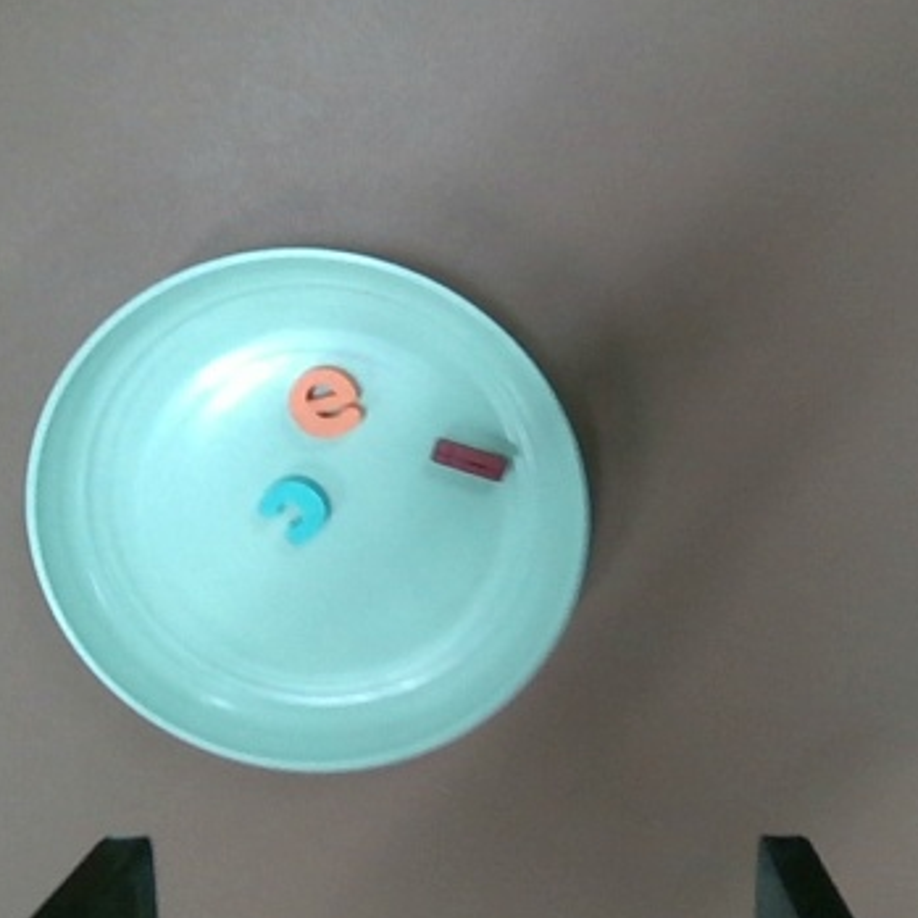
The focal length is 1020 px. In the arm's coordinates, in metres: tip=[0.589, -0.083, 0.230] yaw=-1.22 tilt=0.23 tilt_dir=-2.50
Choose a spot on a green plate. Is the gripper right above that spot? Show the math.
Green plate: at (285, 640)
Going straight down, the gripper lands at: (452, 459)
Gap right in the picture ~ -0.067 m
Gap up in the picture ~ -0.070 m
Picture right, in the arm's axes = (cos(yaw), sin(yaw)) = (cos(-1.22), sin(-1.22)) = (0.344, -0.939)
Picture up, in the arm's axes = (-sin(yaw), cos(yaw)) = (0.939, 0.344)
Move = gap right * picture right + gap up * picture up = -0.067 * (0.344, -0.939) + (-0.070) * (0.939, 0.344) = (-0.089, 0.039) m
Goal = tip + move = (0.589, -0.083) + (-0.089, 0.039) = (0.500, -0.044) m
Length of the move = sqrt((-0.089)**2 + 0.039**2) = 0.097 m
Lined up (within 0.02 m)? 0.097 >= 0.02, so no
